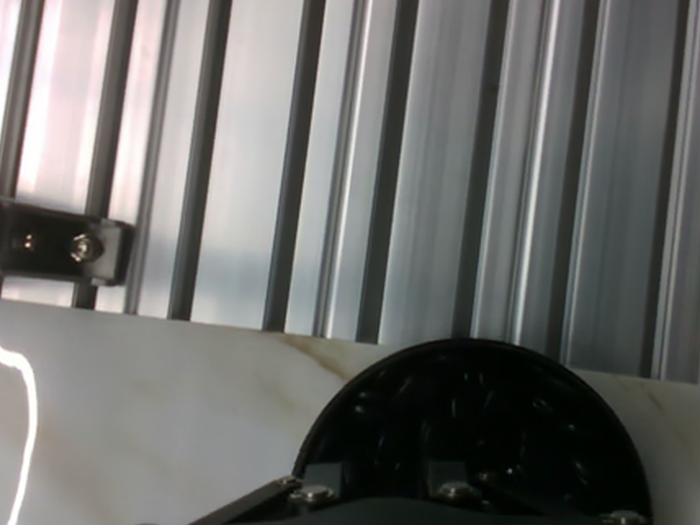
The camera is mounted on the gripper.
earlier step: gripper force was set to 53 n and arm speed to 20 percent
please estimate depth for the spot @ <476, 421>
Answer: Approx. 26.9 cm
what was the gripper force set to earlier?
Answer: the gripper force was set to 53 n.
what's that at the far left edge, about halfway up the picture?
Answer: a dark bracket with screws
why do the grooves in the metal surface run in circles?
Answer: they don't, the grooves in the metal are straight lines.
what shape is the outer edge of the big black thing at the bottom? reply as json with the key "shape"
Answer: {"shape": "round"}
